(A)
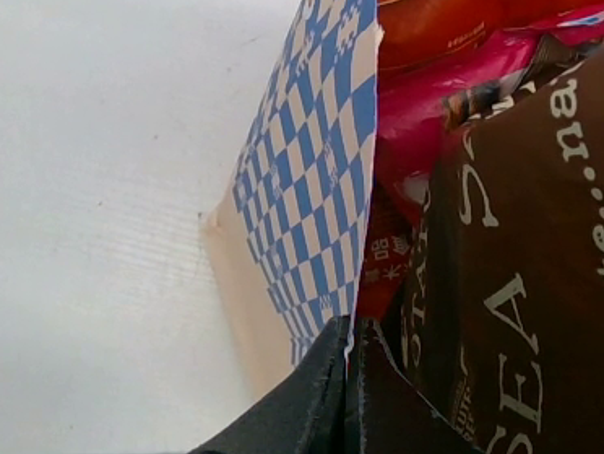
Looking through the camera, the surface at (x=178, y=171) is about 38.6 cm away.
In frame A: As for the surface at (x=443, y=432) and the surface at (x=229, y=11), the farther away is the surface at (x=229, y=11).
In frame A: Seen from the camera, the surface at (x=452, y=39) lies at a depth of 25.4 cm.
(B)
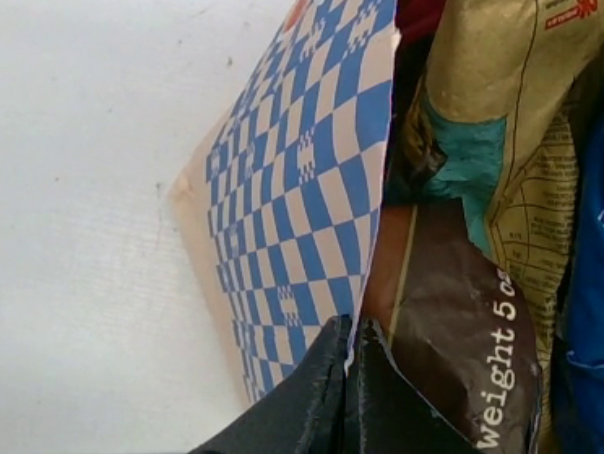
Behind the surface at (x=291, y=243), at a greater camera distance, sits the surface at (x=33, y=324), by 18.3 cm.
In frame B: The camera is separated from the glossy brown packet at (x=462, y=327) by 14.8 cm.
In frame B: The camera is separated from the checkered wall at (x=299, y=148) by 16.6 cm.
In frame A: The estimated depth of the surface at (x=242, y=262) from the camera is 37.8 cm.
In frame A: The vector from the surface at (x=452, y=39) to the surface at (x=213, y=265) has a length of 19.5 cm.
